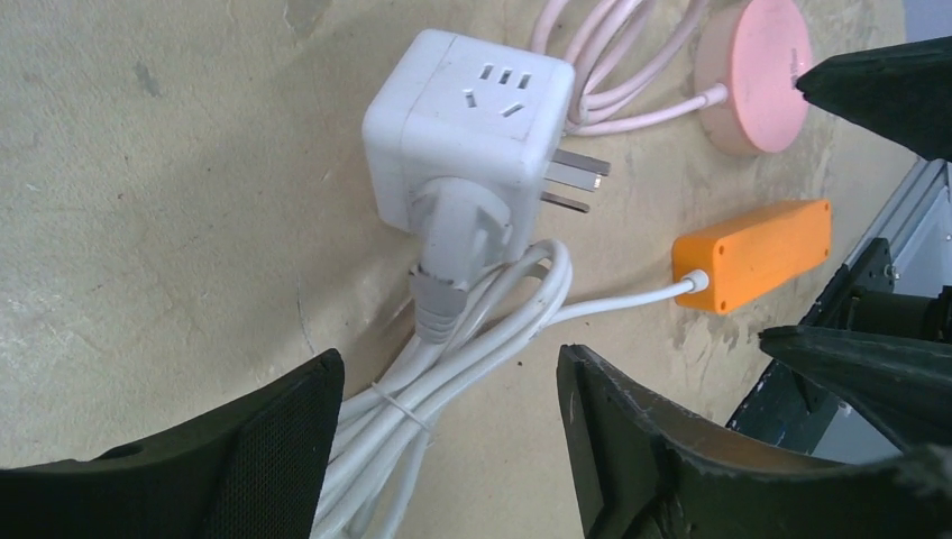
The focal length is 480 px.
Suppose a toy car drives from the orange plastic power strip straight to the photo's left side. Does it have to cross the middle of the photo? yes
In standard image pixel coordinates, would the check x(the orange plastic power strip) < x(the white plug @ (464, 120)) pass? no
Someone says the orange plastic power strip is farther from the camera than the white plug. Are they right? yes
